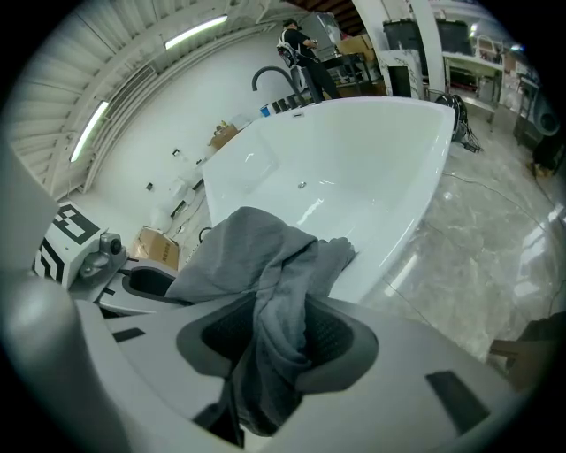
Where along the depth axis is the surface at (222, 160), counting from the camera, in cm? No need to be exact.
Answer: Approximately 109 centimetres
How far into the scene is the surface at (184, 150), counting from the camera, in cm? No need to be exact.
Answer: Approximately 257 centimetres
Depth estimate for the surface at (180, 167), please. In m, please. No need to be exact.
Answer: Approximately 2.73 metres
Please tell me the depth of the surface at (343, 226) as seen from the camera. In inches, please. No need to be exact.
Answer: Approximately 24 inches
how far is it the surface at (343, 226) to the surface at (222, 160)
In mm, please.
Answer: Approximately 1142 millimetres
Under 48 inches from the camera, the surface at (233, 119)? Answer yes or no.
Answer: No
